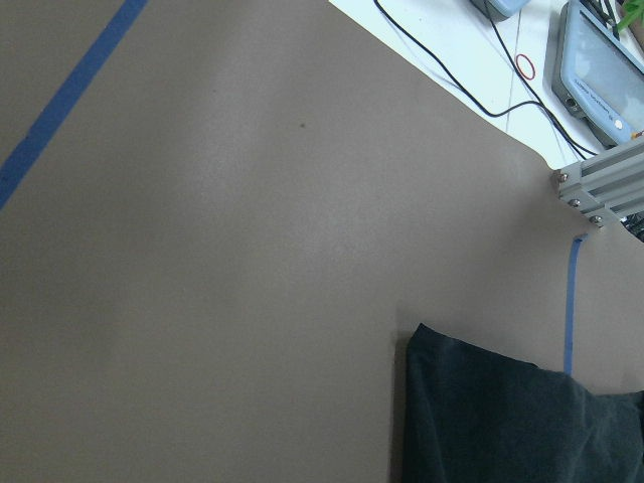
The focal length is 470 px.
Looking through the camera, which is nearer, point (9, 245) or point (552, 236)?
point (9, 245)

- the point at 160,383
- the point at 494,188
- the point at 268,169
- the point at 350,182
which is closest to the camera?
the point at 160,383

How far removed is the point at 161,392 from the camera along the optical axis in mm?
222

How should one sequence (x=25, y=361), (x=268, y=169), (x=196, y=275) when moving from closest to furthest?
(x=25, y=361), (x=196, y=275), (x=268, y=169)

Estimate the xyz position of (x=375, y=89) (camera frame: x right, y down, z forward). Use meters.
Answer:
(0.040, -0.118, 0.355)

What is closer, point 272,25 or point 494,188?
point 272,25

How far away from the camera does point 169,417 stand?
0.725 feet

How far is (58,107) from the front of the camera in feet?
0.770

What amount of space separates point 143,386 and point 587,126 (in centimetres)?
73.9

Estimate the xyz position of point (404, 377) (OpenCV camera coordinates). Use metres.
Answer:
(0.051, 0.084, 0.295)

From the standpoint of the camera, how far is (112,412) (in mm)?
210

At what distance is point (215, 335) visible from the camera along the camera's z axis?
0.795 feet

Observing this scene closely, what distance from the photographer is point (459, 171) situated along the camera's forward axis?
14.84 inches

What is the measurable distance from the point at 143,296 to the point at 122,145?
8.1 cm

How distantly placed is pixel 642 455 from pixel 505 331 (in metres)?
0.178

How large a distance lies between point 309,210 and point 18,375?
0.565 ft

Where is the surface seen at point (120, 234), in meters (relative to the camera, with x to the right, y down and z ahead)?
(-0.100, -0.005, 0.232)

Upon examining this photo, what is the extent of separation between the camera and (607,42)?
0.779 meters

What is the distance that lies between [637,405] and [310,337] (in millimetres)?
325

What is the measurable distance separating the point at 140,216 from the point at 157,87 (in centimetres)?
7.9

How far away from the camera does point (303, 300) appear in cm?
27.4

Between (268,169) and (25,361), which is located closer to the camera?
(25,361)

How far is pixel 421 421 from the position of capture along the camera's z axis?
0.286 meters
